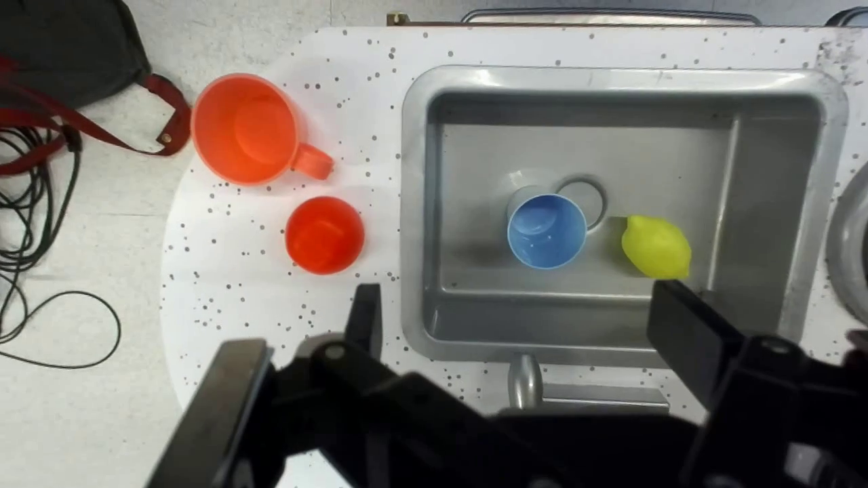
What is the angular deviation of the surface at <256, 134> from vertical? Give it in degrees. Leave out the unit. 89
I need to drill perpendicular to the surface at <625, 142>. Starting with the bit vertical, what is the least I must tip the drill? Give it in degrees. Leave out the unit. 1
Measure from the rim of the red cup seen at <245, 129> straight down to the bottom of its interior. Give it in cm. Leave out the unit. 4
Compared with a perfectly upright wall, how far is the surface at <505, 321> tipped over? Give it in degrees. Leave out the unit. 11
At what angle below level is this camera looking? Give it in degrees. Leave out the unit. 76
